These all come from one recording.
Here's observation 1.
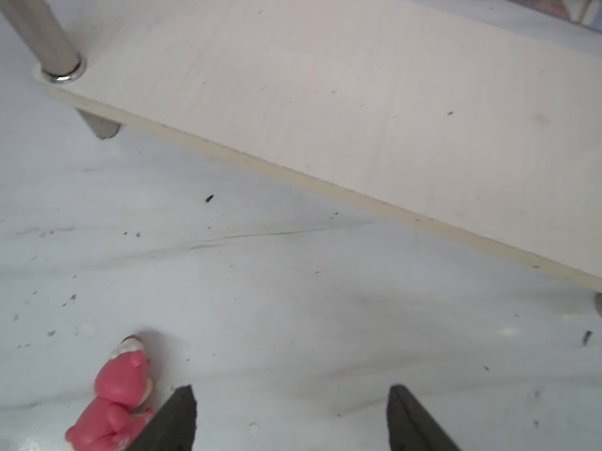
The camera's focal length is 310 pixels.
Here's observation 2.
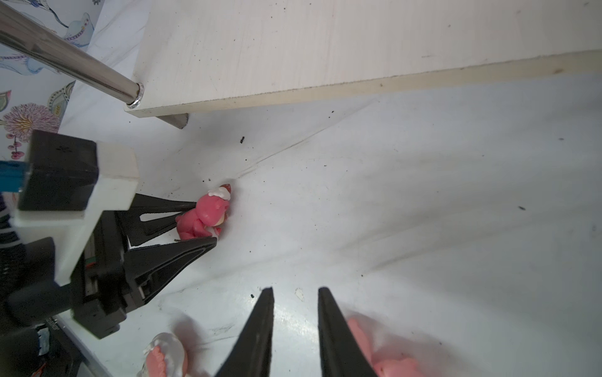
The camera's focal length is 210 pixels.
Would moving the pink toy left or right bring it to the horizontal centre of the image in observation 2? right
